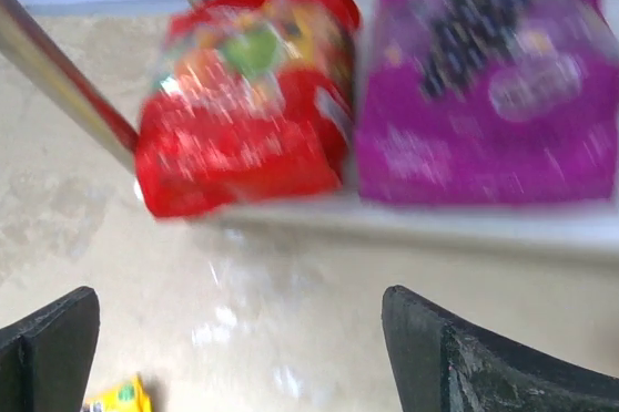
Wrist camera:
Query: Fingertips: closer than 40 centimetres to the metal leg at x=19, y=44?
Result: Yes
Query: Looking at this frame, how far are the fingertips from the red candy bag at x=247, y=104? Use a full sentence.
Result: The gap from the gripper tips to the red candy bag is around 16.8 centimetres.
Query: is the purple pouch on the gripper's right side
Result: Yes
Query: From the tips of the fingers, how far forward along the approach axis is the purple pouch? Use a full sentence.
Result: In the pointing direction, the distance still to close between the jaws and the purple pouch is 13.7 centimetres.
